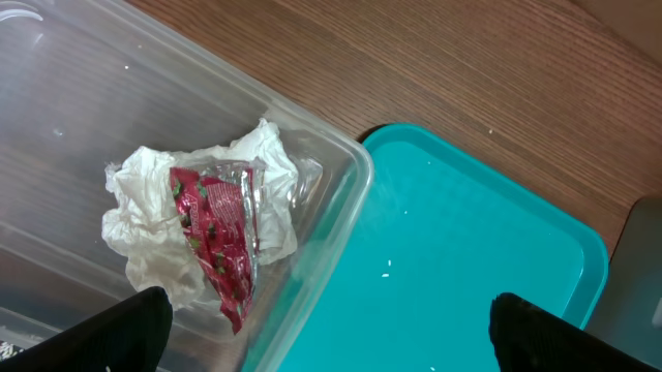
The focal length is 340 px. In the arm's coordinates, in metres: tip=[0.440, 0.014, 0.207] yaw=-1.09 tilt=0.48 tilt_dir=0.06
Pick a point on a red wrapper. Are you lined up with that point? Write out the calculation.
Red wrapper: pixel (212, 191)
Where the gripper would land: (285, 224)
Gap right in the image ≈ -0.052 m
Gap up in the image ≈ 0.026 m
Image right, in the arm's axes = (cos(yaw), sin(yaw)) = (cos(-1.09), sin(-1.09)) = (0.462, -0.887)
Image up, in the arm's axes = (-sin(yaw), cos(yaw)) = (0.887, 0.462)
Move = gap right × image right + gap up × image up = -0.052 × (0.462, -0.887) + 0.026 × (0.887, 0.462) = (-0.001, 0.058) m
New position = tip + move = (0.440, 0.014) + (-0.001, 0.058) = (0.439, 0.072) m
Distance to move = √((-0.001)² + 0.058²) = 0.058 m
Lined up (within 0.02 m)? 0.058 ≥ 0.02, so no
